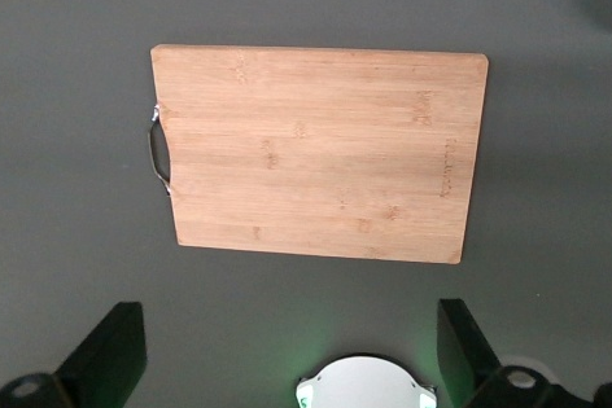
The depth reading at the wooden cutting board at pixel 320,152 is 52.8cm.
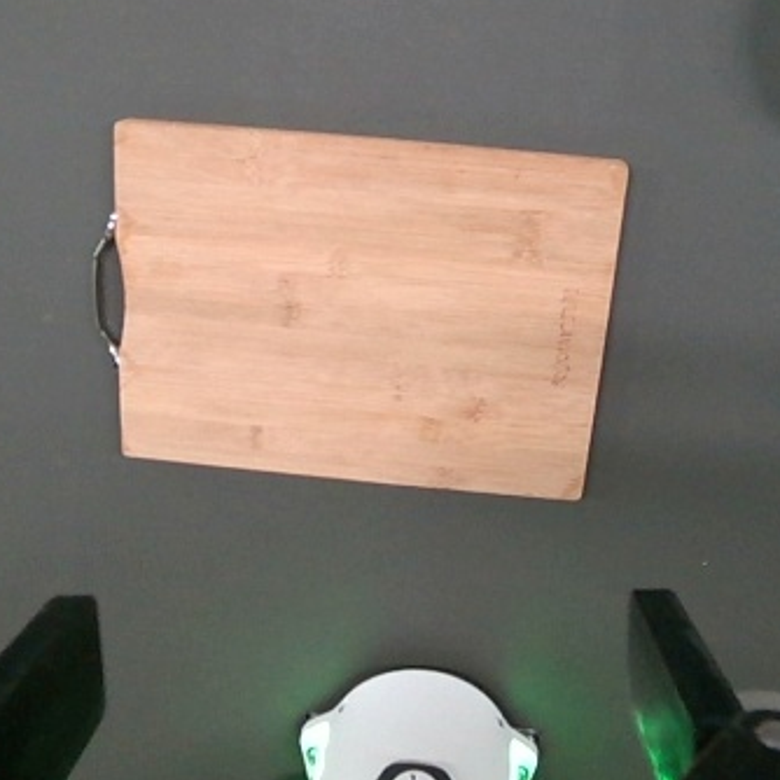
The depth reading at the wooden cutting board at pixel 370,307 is 60.4cm.
